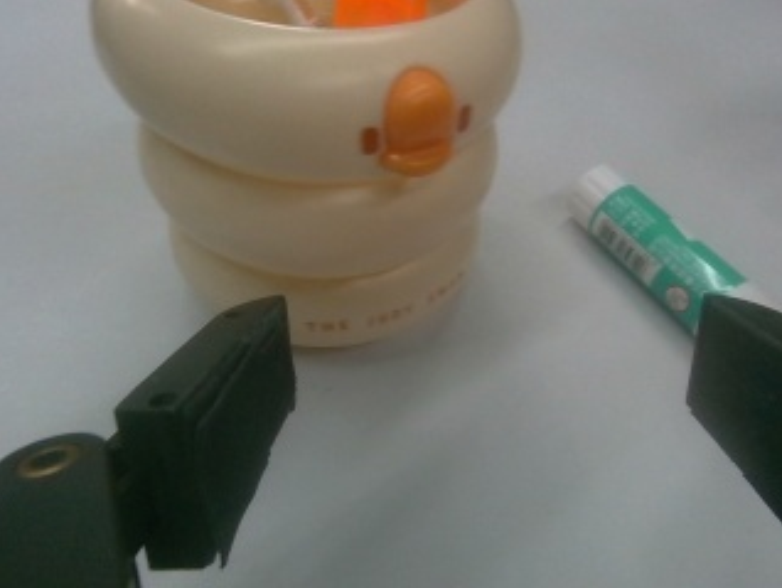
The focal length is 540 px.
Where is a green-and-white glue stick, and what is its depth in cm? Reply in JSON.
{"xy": [670, 262], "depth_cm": 18.7}
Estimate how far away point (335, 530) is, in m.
0.139
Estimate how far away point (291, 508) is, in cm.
14.1
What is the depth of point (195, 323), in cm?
17.3
